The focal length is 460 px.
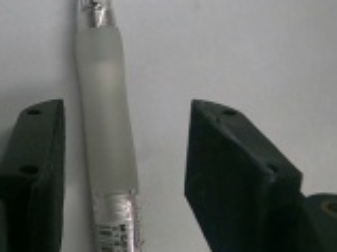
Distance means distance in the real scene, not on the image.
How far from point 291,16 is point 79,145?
0.099m

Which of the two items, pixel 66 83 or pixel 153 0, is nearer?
pixel 66 83

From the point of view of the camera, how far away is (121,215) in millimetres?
106

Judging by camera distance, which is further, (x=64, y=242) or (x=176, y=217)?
(x=176, y=217)

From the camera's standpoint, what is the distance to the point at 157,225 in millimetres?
123

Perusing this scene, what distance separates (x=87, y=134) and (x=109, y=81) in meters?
0.013

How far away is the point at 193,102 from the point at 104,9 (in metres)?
0.031

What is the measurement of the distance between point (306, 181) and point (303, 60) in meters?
0.043

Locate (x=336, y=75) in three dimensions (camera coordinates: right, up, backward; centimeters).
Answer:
(6.3, 1.9, -19.0)

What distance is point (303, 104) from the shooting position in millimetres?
174

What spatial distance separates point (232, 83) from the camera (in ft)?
0.480

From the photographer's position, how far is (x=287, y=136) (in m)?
0.166

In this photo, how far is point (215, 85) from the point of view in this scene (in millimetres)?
141

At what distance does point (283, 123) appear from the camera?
16.5cm

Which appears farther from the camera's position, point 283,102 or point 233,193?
point 283,102

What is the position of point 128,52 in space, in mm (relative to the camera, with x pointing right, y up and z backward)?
(-11, 19, -118)

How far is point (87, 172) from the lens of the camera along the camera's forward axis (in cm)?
10.7
